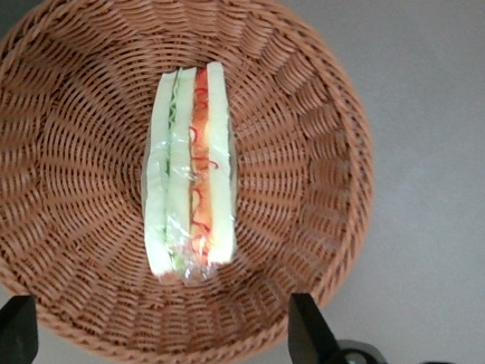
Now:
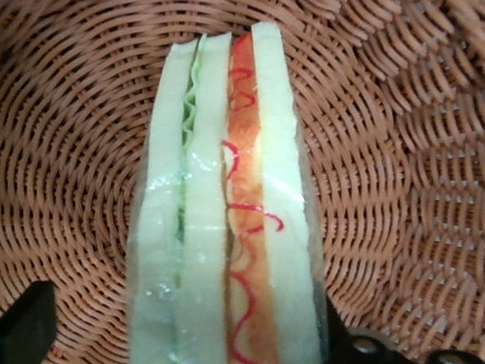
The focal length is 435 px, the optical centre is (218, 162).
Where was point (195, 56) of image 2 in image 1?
[175, 81]
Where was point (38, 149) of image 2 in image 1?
[84, 133]
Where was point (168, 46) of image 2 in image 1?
[160, 73]
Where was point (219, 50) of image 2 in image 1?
[189, 78]
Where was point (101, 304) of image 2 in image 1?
[119, 230]
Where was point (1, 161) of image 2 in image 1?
[61, 140]
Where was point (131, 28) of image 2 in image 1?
[140, 63]
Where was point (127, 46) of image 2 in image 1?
[137, 73]
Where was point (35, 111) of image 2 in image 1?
[82, 110]
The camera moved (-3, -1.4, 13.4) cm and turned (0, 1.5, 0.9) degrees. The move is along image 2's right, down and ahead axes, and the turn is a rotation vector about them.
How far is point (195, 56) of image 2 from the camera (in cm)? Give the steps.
Match in image 1: (175, 81)
Lens distortion: small
Without the rotation = (175, 81) rotated by (0, -1.5, -0.9) degrees = (162, 82)
Disparity in x = 162 - 195 = -33 px
Pixels from centre = 162 - 218 = -56 px
Depth = (focal length * move right - pixels from centre * move ahead) / disparity = (435 * (-3) - (-56) * 13.4) / (-33) = (-1305 - (-750.4)) / (-33) = -554.6 / (-33) = 16.8 cm
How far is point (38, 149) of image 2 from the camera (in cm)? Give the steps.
Match in image 1: (84, 133)
Lens distortion: small
Without the rotation = (84, 133) rotated by (0, -1.5, -0.9) degrees = (71, 135)
Disparity in x = 71 - 38 = 33 px
Pixels from centre = 71 - 218 = -147 px
Depth = (focal length * move right - pixels from centre * move ahead) / disparity = (435 * (-3) - (-147) * 13.4) / 33 = (-1305 - (-1969.8)) / 33 = 664.8 / 33 = 20.1 cm
